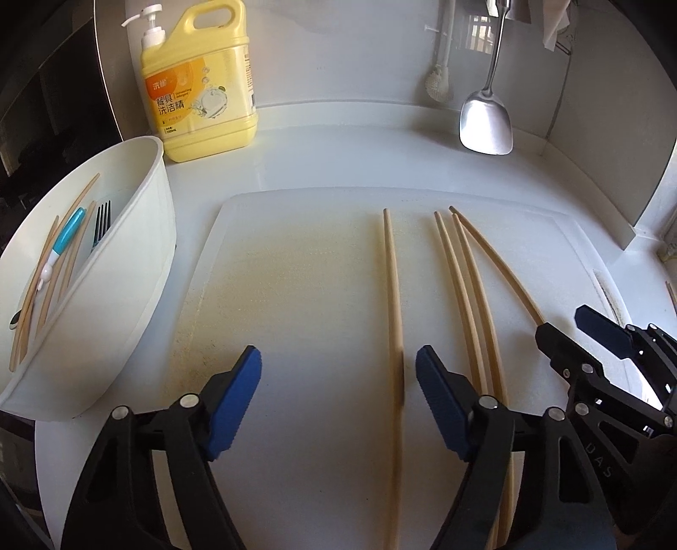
* **the point at (x=187, y=112) vs the point at (x=121, y=208) farther:** The point at (x=187, y=112)
* **viewer distance to the point at (x=514, y=232):** 7.3 inches
* **measured distance the point at (x=326, y=315) to the point at (x=121, y=208):** 9.5 inches
